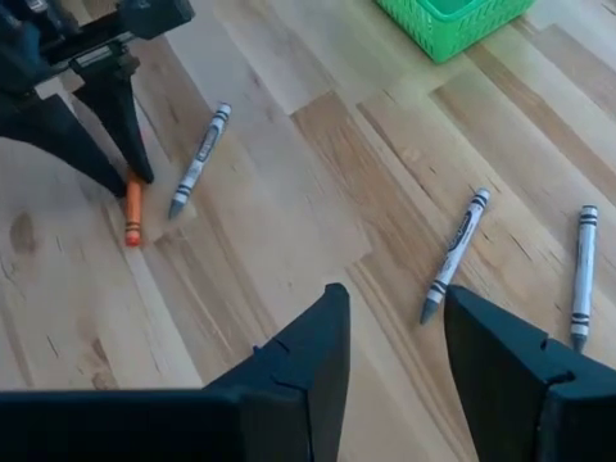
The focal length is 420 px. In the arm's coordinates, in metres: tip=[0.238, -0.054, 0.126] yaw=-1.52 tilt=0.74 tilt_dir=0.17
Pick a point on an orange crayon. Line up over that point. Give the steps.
Orange crayon: at (134, 184)
Where the gripper would land: (408, 351)
Error right in the picture ≈ -0.183 m
Error up in the picture ≈ 0.111 m
Picture right, in the arm's axes = (cos(yaw), sin(yaw)) = (cos(-1.52), sin(-1.52)) = (0.051, -0.999)
Picture up, in the arm's axes = (-sin(yaw), cos(yaw)) = (0.999, 0.051)
Move = error right × picture right + error up × picture up = -0.183 × (0.051, -0.999) + 0.111 × (0.999, 0.051) = (0.102, 0.188) m
Target = tip + move = (0.238, -0.054) + (0.102, 0.188) = (0.340, 0.134) m
Length of the move = √(0.102² + 0.188²) = 0.214 m
Lined up to begin with (within 0.02 m)? 0.214 ≥ 0.02, so no
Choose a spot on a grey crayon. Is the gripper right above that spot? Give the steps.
Grey crayon: at (460, 244)
Where the gripper would land: (408, 351)
Error right in the picture ≈ 0.033 m
Error up in the picture ≈ 0.062 m
Picture right, in the arm's axes = (cos(yaw), sin(yaw)) = (cos(-1.52), sin(-1.52)) = (0.051, -0.999)
Picture up, in the arm's axes = (-sin(yaw), cos(yaw)) = (0.999, 0.051)
Move = error right × picture right + error up × picture up = 0.033 × (0.051, -0.999) + 0.062 × (0.999, 0.051) = (0.064, -0.030) m
Target = tip + move = (0.238, -0.054) + (0.064, -0.030) = (0.302, -0.084) m
Length of the move = √(0.064² + (-0.030)²) = 0.071 m
Lined up (within 0.02 m)? 0.071 ≥ 0.02, so no
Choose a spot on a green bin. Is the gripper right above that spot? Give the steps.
Green bin: at (445, 25)
Where the gripper would land: (408, 351)
Error right in the picture ≈ 0.031 m
Error up in the picture ≈ 0.187 m
Picture right, in the arm's axes = (cos(yaw), sin(yaw)) = (cos(-1.52), sin(-1.52)) = (0.051, -0.999)
Picture up, in the arm's axes = (-sin(yaw), cos(yaw)) = (0.999, 0.051)
Move = error right × picture right + error up × picture up = 0.031 × (0.051, -0.999) + 0.187 × (0.999, 0.051) = (0.188, -0.021) m
Target = tip + move = (0.238, -0.054) + (0.188, -0.021) = (0.426, -0.075) m
Length of the move = √(0.188² + (-0.021)²) = 0.189 m
Lined up (within 0.02 m)? 0.189 ≥ 0.02, so no
